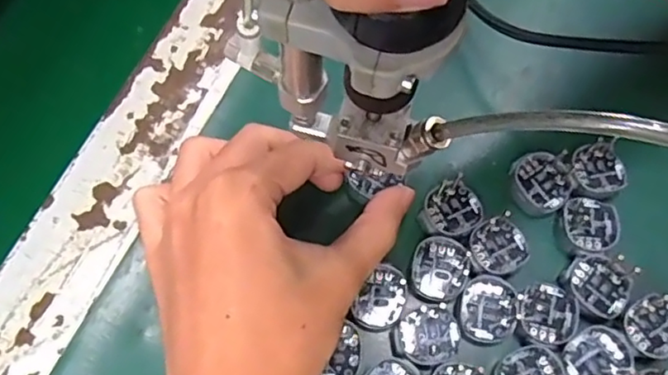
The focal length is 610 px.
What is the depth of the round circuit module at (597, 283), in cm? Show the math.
Edge pixels: (562, 272), (628, 303)
True size: about 3.3 cm
Apparent size = sqrt((628 - 562)^2 + (303 - 272)^2) = 73 px
Depth = focal length * true size / apparent size = 610 * 3.3 / 73 = 27.6 cm
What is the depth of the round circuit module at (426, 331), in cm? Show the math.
Edge pixels: (391, 335), (460, 335)
True size: about 3.0 cm
Apparent size = 460 - 391 = 69 px
Depth = focal length * true size / apparent size = 610 * 3.0 / 69 = 26.5 cm
